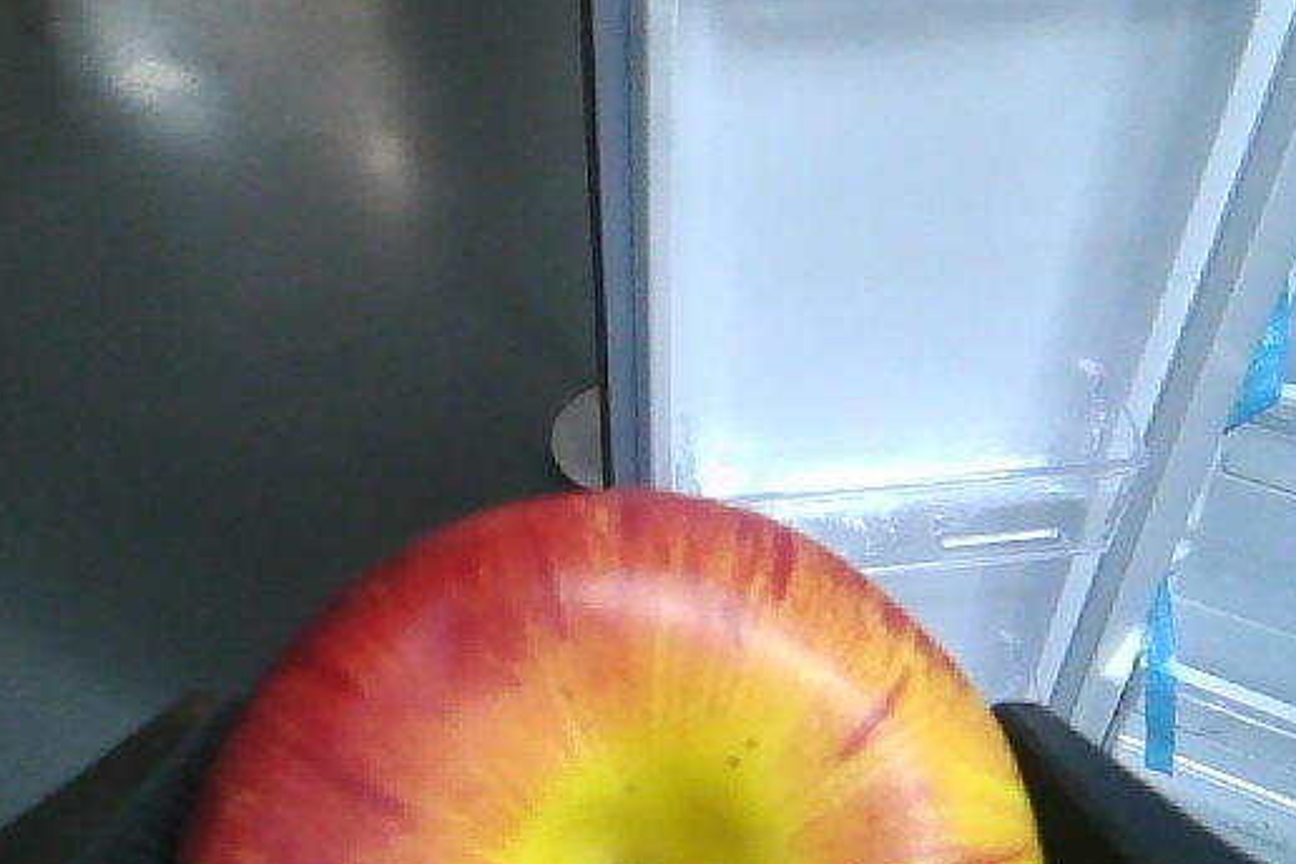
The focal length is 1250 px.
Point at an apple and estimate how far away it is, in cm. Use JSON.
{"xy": [614, 817], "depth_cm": 9.2}
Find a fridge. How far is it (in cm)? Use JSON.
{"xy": [1010, 229], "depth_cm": 71.9}
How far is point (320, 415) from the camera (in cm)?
199.9
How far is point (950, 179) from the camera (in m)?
0.692
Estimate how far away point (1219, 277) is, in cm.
75.4
